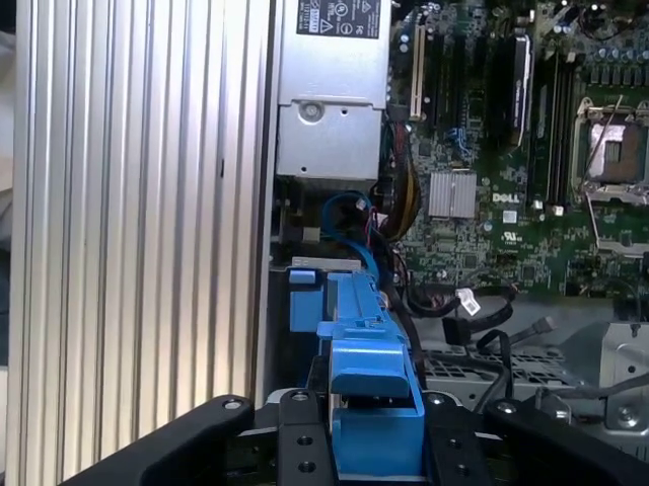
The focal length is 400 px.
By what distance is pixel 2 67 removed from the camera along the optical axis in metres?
0.589

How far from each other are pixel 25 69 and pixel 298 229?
36.9cm

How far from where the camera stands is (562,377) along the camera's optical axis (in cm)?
33.5

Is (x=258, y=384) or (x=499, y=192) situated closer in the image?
(x=258, y=384)

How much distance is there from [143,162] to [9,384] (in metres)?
0.280

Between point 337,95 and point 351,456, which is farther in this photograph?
point 337,95

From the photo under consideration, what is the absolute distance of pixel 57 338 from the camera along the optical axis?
423mm

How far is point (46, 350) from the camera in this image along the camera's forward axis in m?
0.427

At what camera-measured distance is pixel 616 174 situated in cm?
38.1

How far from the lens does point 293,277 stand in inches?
9.93

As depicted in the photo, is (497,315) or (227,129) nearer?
(497,315)

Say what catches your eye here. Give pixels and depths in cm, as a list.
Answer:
- motherboard (488, 172): 38.5 cm

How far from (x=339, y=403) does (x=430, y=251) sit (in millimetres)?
301

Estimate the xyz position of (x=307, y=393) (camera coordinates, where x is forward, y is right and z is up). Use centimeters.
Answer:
(11.5, -0.5, -4.2)

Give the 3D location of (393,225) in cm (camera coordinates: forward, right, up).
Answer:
(32.3, 5.5, 1.8)

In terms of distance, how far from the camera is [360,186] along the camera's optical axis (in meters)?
0.273

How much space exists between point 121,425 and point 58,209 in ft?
0.790

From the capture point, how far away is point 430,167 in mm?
385
